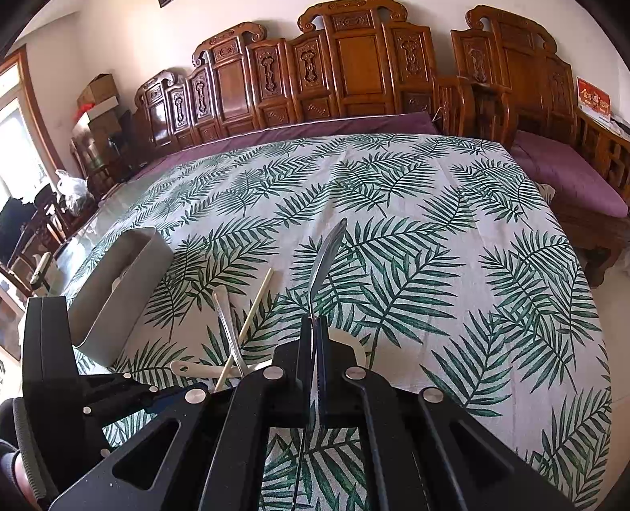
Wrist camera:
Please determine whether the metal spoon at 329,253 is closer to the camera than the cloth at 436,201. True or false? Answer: true
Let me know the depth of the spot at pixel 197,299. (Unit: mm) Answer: 262
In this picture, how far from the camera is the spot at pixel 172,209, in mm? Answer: 459
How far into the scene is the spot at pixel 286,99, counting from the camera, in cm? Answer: 107
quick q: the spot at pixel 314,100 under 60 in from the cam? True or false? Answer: true
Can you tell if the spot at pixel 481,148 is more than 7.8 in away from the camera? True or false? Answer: true
